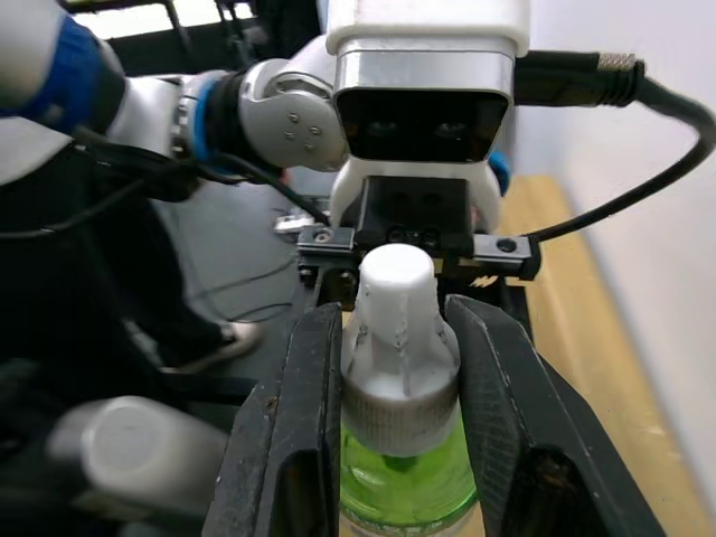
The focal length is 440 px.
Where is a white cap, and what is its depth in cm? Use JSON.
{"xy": [401, 355], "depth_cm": 8.1}
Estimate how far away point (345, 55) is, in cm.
9.8
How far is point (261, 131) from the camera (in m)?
0.242
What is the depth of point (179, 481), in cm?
38.9
